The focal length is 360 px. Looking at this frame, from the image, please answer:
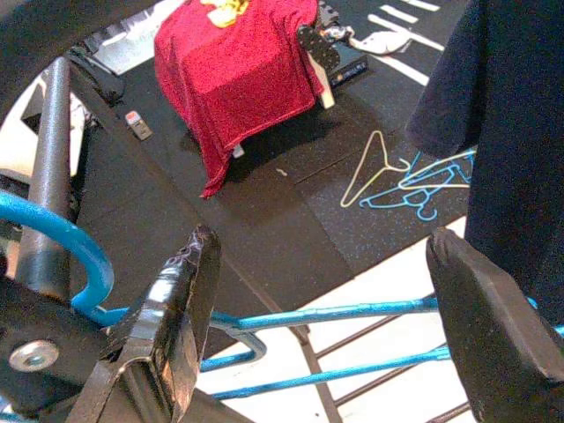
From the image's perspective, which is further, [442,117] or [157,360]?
[442,117]

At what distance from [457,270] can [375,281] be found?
0.903 m

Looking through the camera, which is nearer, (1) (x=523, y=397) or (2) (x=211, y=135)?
(1) (x=523, y=397)

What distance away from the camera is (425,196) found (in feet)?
3.395

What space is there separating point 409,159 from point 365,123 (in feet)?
0.800

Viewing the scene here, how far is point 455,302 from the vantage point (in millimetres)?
85

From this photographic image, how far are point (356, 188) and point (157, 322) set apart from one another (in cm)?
110.0

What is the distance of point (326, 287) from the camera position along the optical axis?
97.5 centimetres

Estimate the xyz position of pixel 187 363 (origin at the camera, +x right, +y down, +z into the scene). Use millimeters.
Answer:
(-21, 32, 76)

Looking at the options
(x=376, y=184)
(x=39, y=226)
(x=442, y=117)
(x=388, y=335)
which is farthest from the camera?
(x=376, y=184)

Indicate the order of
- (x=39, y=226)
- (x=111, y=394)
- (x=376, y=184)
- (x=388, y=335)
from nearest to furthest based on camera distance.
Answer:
(x=111, y=394) < (x=39, y=226) < (x=388, y=335) < (x=376, y=184)

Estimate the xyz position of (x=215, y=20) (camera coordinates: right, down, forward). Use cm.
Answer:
(-23.0, -62.8, 117.0)

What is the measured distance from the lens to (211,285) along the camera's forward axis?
3.72 inches

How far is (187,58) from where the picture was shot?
1.126m

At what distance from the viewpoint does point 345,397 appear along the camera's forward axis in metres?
0.799

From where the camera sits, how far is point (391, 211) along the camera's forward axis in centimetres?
104.1

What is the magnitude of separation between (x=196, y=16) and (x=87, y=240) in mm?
1348

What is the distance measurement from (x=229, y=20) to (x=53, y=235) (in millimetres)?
1240

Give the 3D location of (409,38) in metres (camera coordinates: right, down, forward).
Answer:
(0.528, -0.739, 1.516)

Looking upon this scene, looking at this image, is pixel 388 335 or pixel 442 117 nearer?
pixel 442 117

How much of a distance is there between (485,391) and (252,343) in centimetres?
9.9

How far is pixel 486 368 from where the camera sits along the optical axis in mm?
73

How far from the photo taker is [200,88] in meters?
1.110
